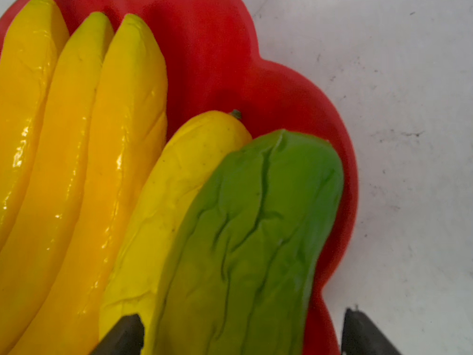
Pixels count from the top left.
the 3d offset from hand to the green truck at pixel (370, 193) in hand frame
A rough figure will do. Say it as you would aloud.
Not in the image

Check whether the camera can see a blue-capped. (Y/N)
N

